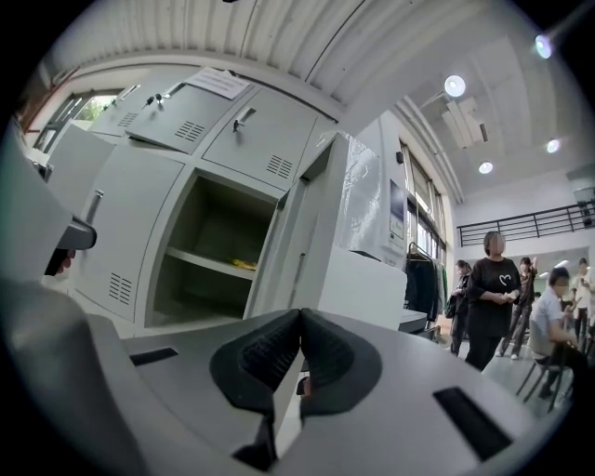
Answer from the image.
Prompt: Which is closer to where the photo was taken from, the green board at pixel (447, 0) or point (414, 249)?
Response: Not in frame

Prompt: Point to a shelf, then give the depth in cm.
Response: (194, 260), 31.3cm

Prompt: Which one is less deep in the scene, point (204, 239) or point (390, 264)?
Response: point (204, 239)

